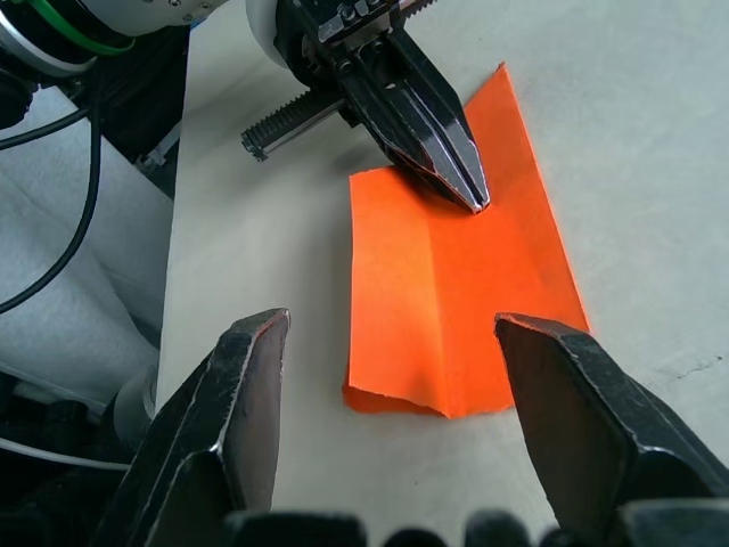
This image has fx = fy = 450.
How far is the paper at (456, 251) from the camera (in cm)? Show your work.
Physical size ~ 7.1 cm
Edge pixels: (352, 285), (553, 221)
Apparent size = sqrt((553 - 352)**2 + (285 - 221)**2) = 211 px
Distance = focal length * physical size / apparent size = 450 * 7.1 / 211 = 15.1 cm
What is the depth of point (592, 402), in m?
0.07
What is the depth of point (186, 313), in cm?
21.8
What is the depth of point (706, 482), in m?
0.06
